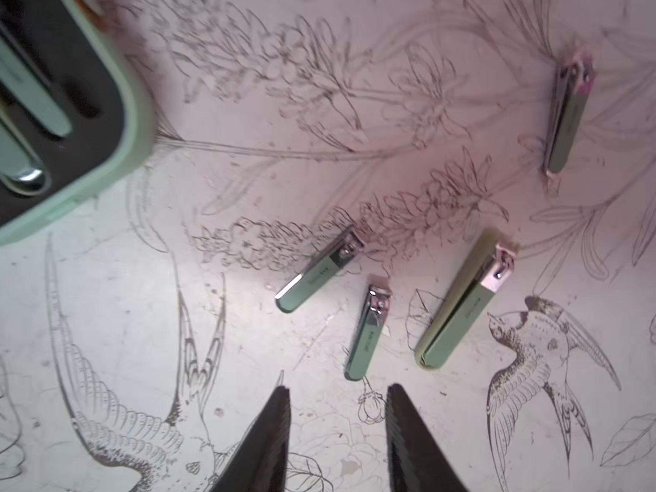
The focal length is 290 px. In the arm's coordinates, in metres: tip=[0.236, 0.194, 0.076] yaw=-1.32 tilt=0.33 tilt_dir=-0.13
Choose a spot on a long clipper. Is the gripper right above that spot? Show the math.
Long clipper: at (463, 298)
Spot straight below the gripper: (325, 315)
Error right in the image ≈ 0.077 m
Error up in the image ≈ 0.009 m
Image right, in the arm's axes = (cos(yaw), sin(yaw)) = (cos(-1.32), sin(-1.32)) = (0.248, -0.969)
Image up, in the arm's axes = (-sin(yaw), cos(yaw)) = (0.969, 0.248)
Move = error right · image right + error up · image up = 0.077 · (0.248, -0.969) + 0.009 · (0.969, 0.248) = (0.028, -0.072) m
Goal = tip + move = (0.236, 0.194) + (0.028, -0.072) = (0.264, 0.122) m
Distance to move = √(0.028² + (-0.072)²) = 0.077 m
Lined up (within 0.02 m)? 0.077 ≥ 0.02, so no
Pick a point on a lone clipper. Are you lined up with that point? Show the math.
Lone clipper: at (566, 113)
Spot straight below the gripper: (325, 315)
Error right in the image ≈ 0.125 m
Error up in the image ≈ 0.103 m
Image right, in the arm's axes = (cos(yaw), sin(yaw)) = (cos(-1.32), sin(-1.32)) = (0.248, -0.969)
Image up, in the arm's axes = (-sin(yaw), cos(yaw)) = (0.969, 0.248)
Move = error right · image right + error up · image up = 0.125 · (0.248, -0.969) + 0.103 · (0.969, 0.248) = (0.131, -0.096) m
Goal = tip + move = (0.236, 0.194) + (0.131, -0.096) = (0.367, 0.098) m
Distance to move = √(0.131² + (-0.096)²) = 0.162 m
Lined up (within 0.02 m)? 0.162 ≥ 0.02, so no
